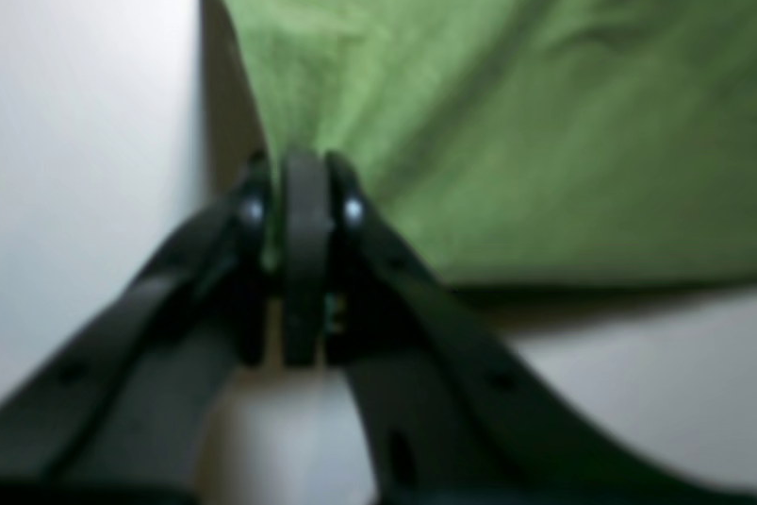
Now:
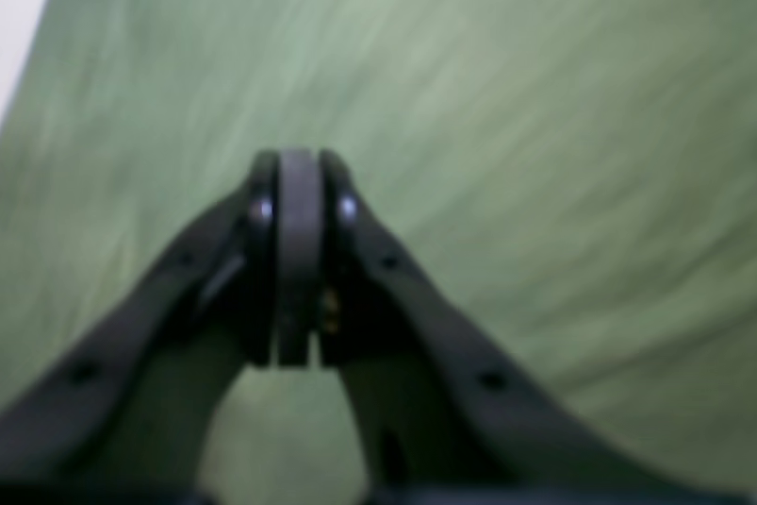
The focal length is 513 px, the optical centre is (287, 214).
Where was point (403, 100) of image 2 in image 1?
hidden
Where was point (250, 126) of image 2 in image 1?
hidden
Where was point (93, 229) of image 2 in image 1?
hidden
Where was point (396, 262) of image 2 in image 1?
on the gripper
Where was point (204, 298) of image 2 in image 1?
on the gripper
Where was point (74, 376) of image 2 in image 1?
on the gripper
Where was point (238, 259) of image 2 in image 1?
on the gripper
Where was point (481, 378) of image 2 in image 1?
on the gripper
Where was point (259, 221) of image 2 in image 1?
on the gripper
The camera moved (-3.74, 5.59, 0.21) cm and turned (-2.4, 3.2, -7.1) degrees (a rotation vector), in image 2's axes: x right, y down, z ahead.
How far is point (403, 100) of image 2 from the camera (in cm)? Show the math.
In image 1: hidden, so can't triangulate
Estimated depth ≈ 20.2 cm
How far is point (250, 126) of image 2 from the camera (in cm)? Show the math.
In image 1: hidden, so can't triangulate
Estimated depth ≈ 18.5 cm
